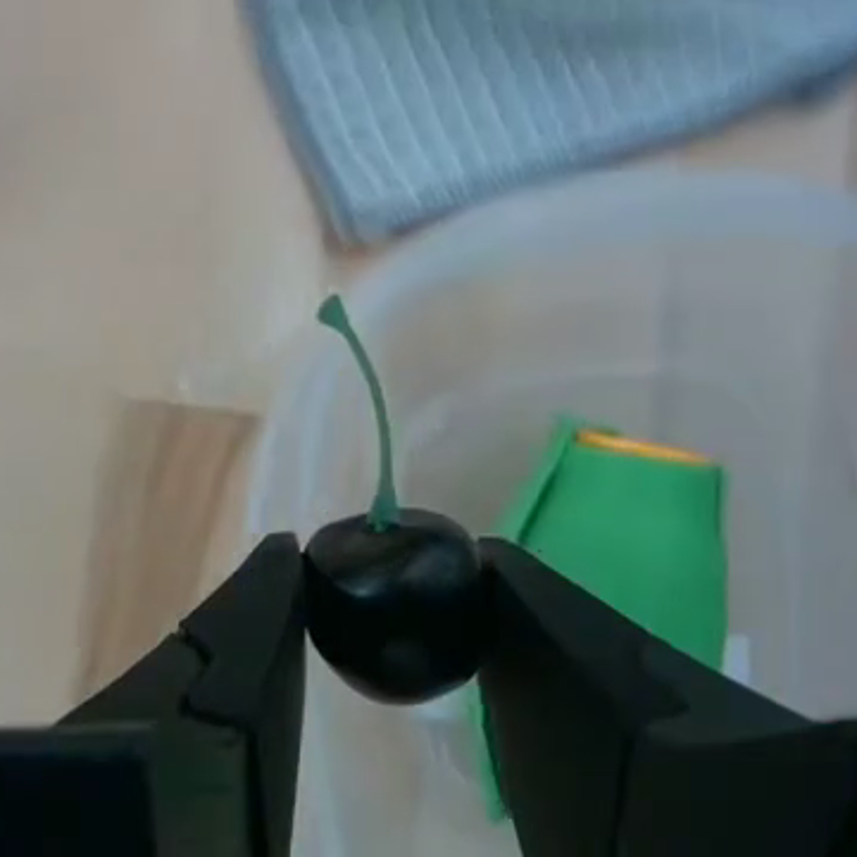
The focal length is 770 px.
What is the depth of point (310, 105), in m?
0.178
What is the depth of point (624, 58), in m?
0.186
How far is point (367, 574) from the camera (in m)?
0.090
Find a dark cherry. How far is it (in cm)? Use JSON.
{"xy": [396, 584], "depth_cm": 8.9}
